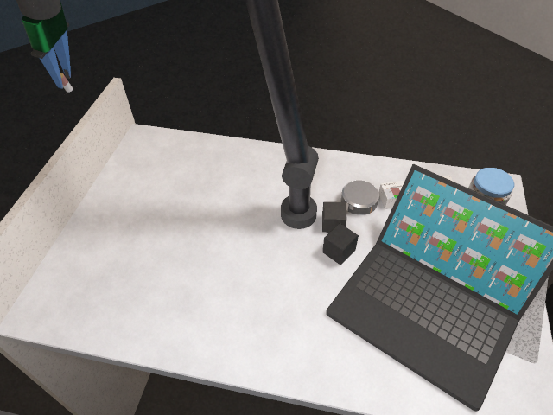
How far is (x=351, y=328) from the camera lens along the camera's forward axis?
0.84 meters

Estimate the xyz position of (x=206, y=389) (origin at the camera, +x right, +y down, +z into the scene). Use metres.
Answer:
(-0.256, 0.662, 1.639)

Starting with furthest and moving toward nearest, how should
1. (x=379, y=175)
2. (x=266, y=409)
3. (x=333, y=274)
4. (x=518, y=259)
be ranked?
(x=266, y=409), (x=379, y=175), (x=333, y=274), (x=518, y=259)

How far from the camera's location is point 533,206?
2.19 meters

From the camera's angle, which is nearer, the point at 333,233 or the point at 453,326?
the point at 453,326

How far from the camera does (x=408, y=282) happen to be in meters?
0.90

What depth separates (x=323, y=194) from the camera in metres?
1.08

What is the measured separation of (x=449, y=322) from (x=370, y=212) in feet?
0.97

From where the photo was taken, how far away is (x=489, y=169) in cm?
94.0

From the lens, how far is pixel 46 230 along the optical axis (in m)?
0.96

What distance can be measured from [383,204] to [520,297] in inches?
13.50

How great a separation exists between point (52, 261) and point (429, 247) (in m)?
0.79

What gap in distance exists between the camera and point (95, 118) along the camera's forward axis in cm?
107.6

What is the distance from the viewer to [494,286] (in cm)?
85.5

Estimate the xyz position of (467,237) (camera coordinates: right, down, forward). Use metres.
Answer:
(0.367, 0.057, 0.866)

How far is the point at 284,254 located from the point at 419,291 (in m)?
0.28

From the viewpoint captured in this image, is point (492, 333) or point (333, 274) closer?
point (492, 333)

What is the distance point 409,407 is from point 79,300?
65.2 cm

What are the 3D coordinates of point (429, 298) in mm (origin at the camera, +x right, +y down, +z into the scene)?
(297, 177, 875)

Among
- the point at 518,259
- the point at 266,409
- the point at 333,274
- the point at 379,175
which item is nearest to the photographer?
the point at 518,259

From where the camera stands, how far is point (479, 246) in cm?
85.7

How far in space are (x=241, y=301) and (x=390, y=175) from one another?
0.49 meters

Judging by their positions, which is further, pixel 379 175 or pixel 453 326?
pixel 379 175
